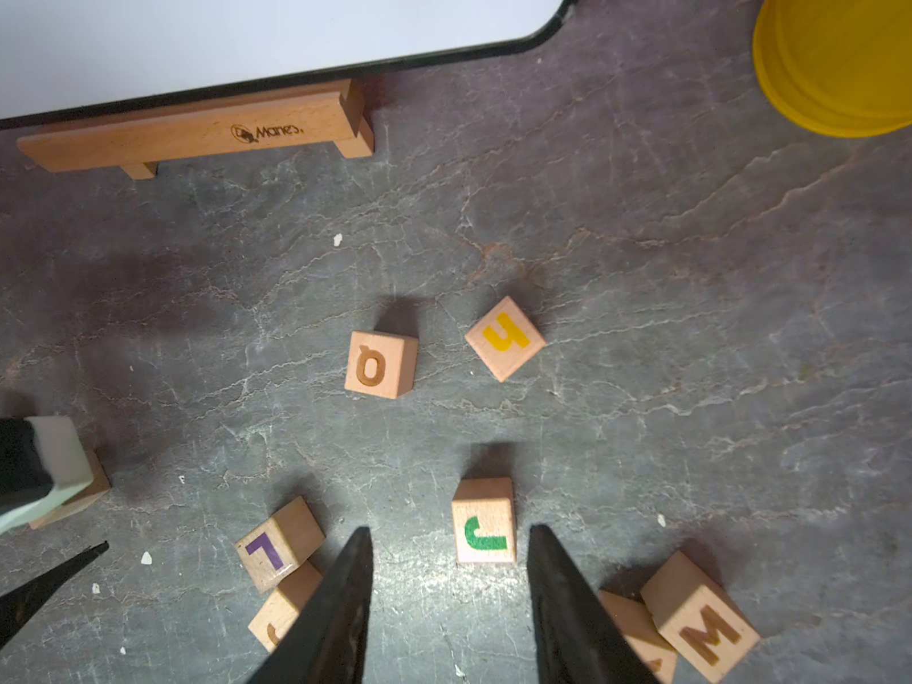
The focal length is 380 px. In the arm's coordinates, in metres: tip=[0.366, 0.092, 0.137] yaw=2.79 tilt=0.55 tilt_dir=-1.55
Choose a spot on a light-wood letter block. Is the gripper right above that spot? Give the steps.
Light-wood letter block: at (701, 623)
Spot straight below the gripper: (497, 442)
Error right in the image ≈ 0.094 m
Error up in the image ≈ -0.064 m
Image right, in the arm's axes = (cos(yaw), sin(yaw)) = (cos(2.79), sin(2.79)) = (-0.939, 0.344)
Image up, in the arm's axes = (-sin(yaw), cos(yaw)) = (-0.344, -0.939)
Move = error right × image right + error up × image up = 0.094 × (-0.939, 0.344) + (-0.064) × (-0.344, -0.939) = (-0.066, 0.092) m
New position = tip + move = (0.366, 0.092) + (-0.066, 0.092) = (0.300, 0.184) m
Distance to move = √((-0.066)² + 0.092²) = 0.113 m
Lined up (within 0.02 m)? 0.113 ≥ 0.02, so no
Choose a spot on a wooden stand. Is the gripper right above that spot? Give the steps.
Wooden stand: at (302, 115)
Spot straight below the gripper: (497, 442)
Error right in the image ≈ -0.085 m
Error up in the image ≈ 0.150 m
Image right, in the arm's axes = (cos(yaw), sin(yaw)) = (cos(2.79), sin(2.79)) = (-0.939, 0.344)
Image up, in the arm's axes = (-sin(yaw), cos(yaw)) = (-0.344, -0.939)
Move = error right × image right + error up × image up = -0.085 × (-0.939, 0.344) + 0.150 × (-0.344, -0.939) = (0.028, -0.170) m
New position = tip + move = (0.366, 0.092) + (0.028, -0.170) = (0.394, -0.078) m
Distance to move = √(0.028² + (-0.170)²) = 0.172 m
Lined up (within 0.02 m)? 0.172 ≥ 0.02, so no
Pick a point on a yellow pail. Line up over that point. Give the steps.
Yellow pail: at (861, 65)
Spot straight below the gripper: (497, 442)
Error right in the image ≈ 0.148 m
Error up in the image ≈ 0.156 m
Image right, in the arm's axes = (cos(yaw), sin(yaw)) = (cos(2.79), sin(2.79)) = (-0.939, 0.344)
Image up, in the arm's axes = (-sin(yaw), cos(yaw)) = (-0.344, -0.939)
Move = error right × image right + error up × image up = 0.148 × (-0.939, 0.344) + 0.156 × (-0.344, -0.939) = (-0.193, -0.096) m
New position = tip + move = (0.366, 0.092) + (-0.193, -0.096) = (0.173, -0.004) m
Distance to move = √((-0.193)² + (-0.096)²) = 0.216 m
Lined up before moving (within 0.02 m)? 0.216 ≥ 0.02, so no
